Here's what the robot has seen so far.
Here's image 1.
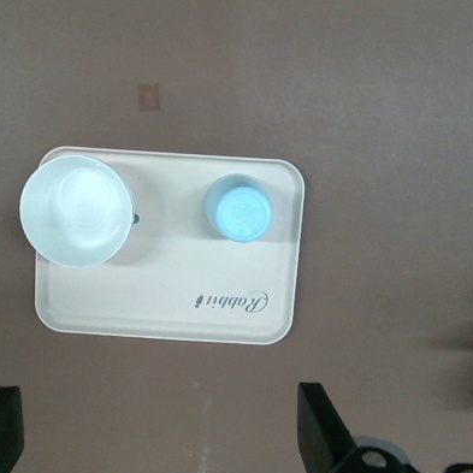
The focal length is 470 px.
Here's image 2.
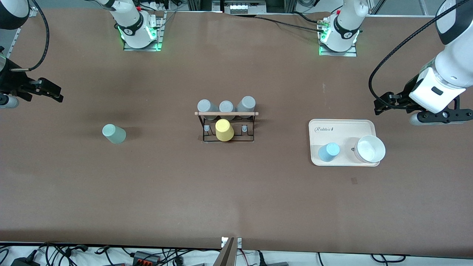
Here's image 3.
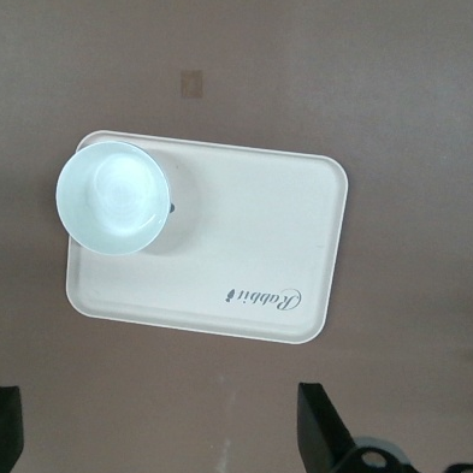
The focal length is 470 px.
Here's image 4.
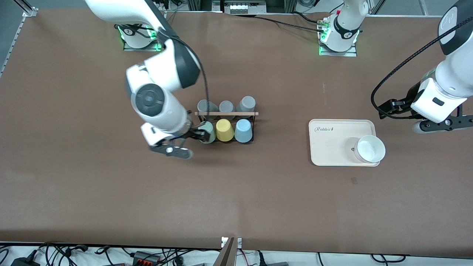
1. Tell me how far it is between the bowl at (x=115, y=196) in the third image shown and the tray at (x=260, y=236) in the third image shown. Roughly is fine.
roughly 17 centimeters
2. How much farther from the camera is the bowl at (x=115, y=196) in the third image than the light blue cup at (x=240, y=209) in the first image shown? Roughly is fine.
8 centimeters
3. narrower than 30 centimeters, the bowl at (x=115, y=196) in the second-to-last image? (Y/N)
Y
